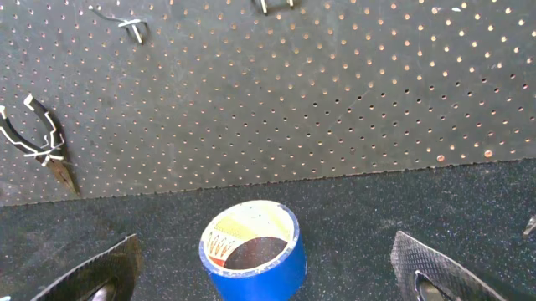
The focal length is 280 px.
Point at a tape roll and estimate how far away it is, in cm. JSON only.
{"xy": [252, 252], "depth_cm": 28.5}
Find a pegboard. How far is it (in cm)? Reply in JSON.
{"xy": [332, 88], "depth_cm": 31.7}
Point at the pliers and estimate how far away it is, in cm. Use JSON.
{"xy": [48, 155], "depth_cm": 39.6}
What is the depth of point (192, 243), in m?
0.320
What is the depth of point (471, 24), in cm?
26.7
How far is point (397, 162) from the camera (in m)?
0.345
